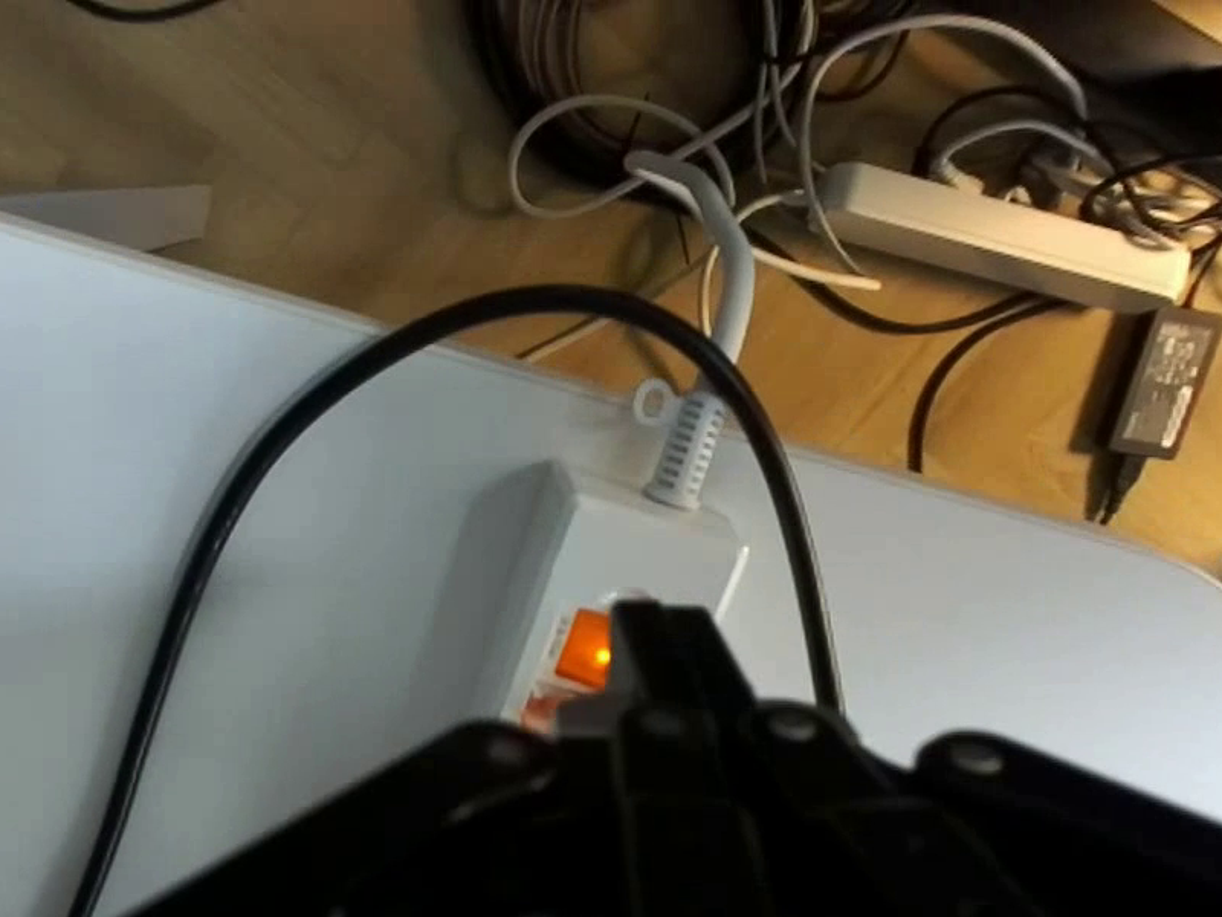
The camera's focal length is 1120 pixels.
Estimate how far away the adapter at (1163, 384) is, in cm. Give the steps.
True span ≈ 14.4 cm
Opposite edges: (1134, 463), (1192, 310)
Span in pixels = √((1192 - 1134)² + (463 - 310)²) = 164 px
Distance = focal length · true span / span in pixels = 1120 · 14.4 / 164 = 98.3 cm
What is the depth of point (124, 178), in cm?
99.4
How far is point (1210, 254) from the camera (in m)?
1.007
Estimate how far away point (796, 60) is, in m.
0.926
